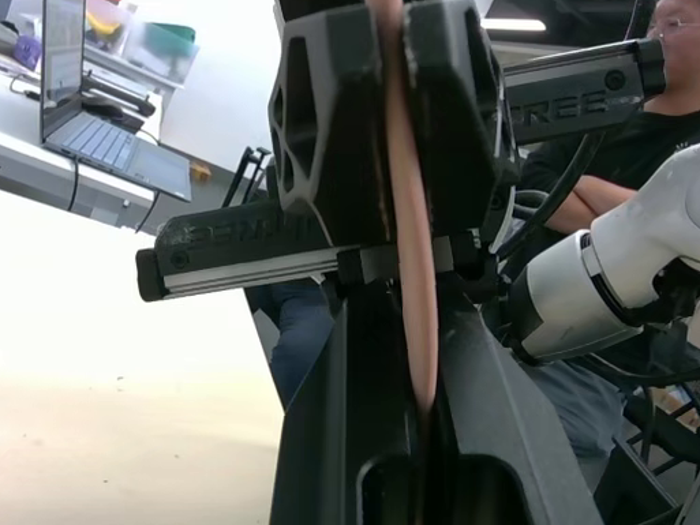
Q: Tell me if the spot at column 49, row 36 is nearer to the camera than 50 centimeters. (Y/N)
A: N
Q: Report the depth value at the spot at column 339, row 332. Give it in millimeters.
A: 74 millimeters
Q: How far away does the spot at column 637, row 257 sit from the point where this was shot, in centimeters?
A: 27 centimeters
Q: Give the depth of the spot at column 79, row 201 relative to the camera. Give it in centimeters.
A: 80 centimeters
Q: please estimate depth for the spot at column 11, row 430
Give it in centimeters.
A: 29 centimeters
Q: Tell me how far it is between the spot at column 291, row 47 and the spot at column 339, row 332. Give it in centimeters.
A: 4 centimeters
